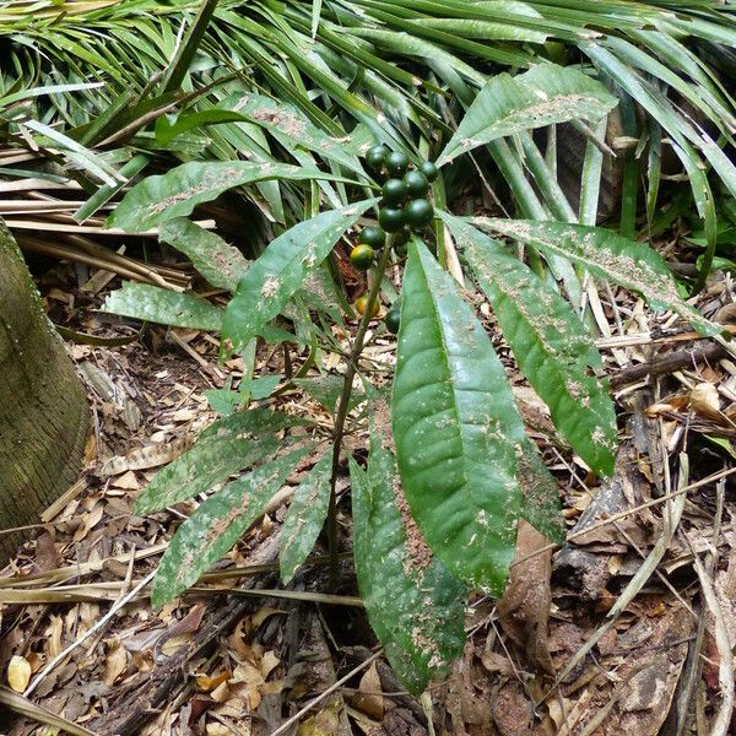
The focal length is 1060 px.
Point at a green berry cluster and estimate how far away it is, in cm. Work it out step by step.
Position in the image: (395, 203)
Opposite edges: (366, 269), (407, 156)
Size in pixels = √((407 - 366)² + (269 - 156)²) = 120 px
True size ≈ 7.0 cm
Distance = focal length · true size / size in pixels = 1060 · 7.0 / 120 = 61.8 cm
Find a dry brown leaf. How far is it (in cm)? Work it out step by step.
Position in the image: (529, 599)
Opposite edges: (529, 524), (530, 664)
Size in pixels = √((530 - 529)² + (664 - 524)²) = 140 px
True size ≈ 10.7 cm
Distance = focal length · true size / size in pixels = 1060 · 10.7 / 140 = 81.0 cm
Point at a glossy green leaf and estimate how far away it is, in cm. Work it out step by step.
Position in the image: (454, 428)
Opposite edges: (420, 242), (486, 588)
Size in pixels = √((486 - 420)² + (588 - 242)²) = 352 px
True size ≈ 18.6 cm
Distance = focal length · true size / size in pixels = 1060 · 18.6 / 352 = 56.0 cm
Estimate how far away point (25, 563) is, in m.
0.931
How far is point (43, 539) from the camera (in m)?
0.947
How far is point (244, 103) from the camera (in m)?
0.723
